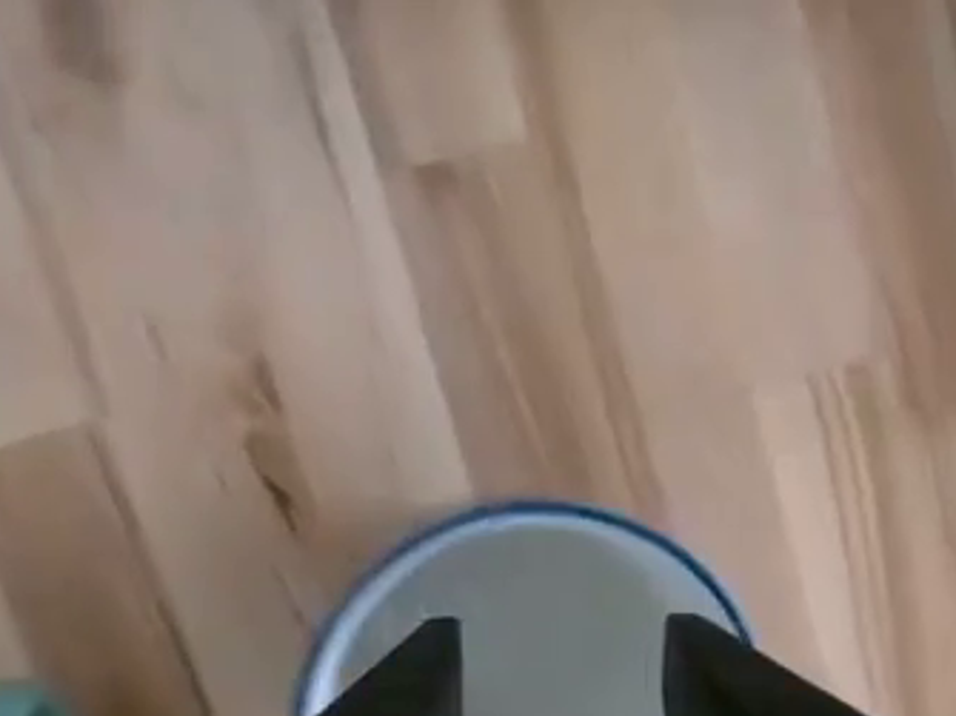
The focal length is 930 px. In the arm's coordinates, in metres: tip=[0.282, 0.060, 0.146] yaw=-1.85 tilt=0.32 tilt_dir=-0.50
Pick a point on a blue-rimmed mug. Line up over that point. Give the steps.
Blue-rimmed mug: at (535, 589)
Going straight down, the gripper lands at: (519, 589)
Gap right in the picture ≈ 0.003 m
Gap up in the picture ≈ 0.000 m
Picture right, in the arm's axes = (cos(yaw), sin(yaw)) = (cos(-1.85), sin(-1.85)) = (-0.276, -0.961)
Picture up, in the arm's axes = (-sin(yaw), cos(yaw)) = (0.961, -0.276)
Move = gap right · picture right + gap up · picture up = 0.003 · (-0.276, -0.961) + 0.000 · (0.961, -0.276) = (-0.001, -0.003) m
New position = tip + move = (0.282, 0.060) + (-0.001, -0.003) = (0.281, 0.057) m
Distance to move = √((-0.001)² + (-0.003)²) = 0.003 m
Lined up already (within 0.02 m)? 0.003 < 0.02, so yes
